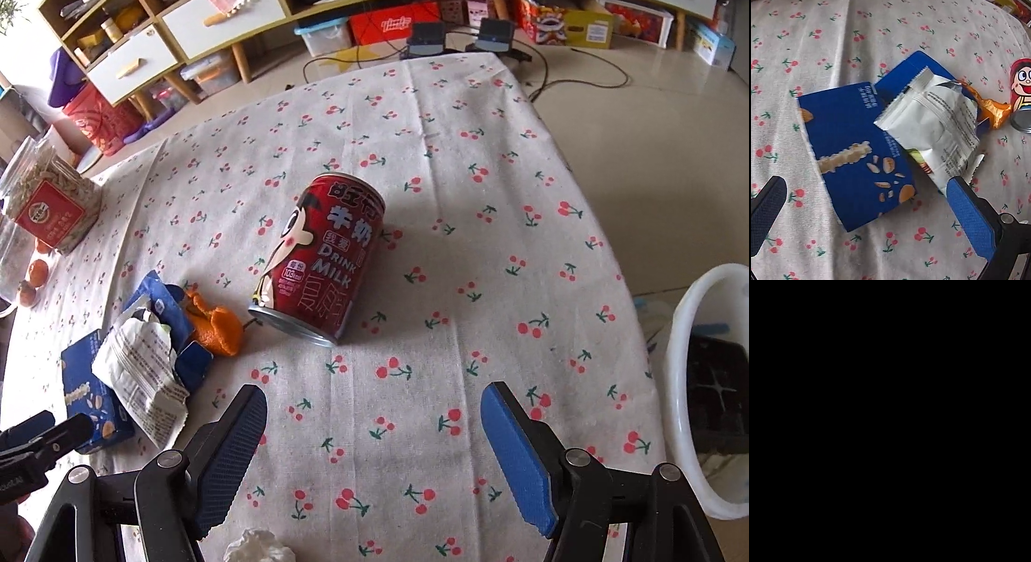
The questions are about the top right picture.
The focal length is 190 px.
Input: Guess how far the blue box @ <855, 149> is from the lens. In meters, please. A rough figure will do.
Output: 0.12 meters from the camera.
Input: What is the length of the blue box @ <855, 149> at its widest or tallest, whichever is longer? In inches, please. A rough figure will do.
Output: About 3 inches.
